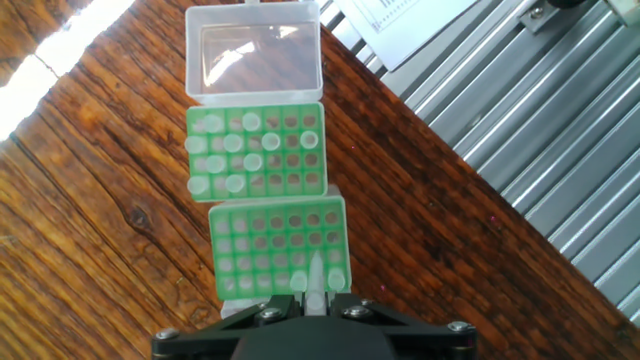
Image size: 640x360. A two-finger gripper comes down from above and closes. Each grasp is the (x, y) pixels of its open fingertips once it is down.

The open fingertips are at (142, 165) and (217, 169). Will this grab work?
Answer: No

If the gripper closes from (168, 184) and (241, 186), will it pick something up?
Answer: Yes

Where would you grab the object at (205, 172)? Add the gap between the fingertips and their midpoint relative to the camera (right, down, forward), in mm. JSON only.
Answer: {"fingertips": [[185, 186], [233, 177]], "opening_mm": 44, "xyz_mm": [-102, 5, 403]}

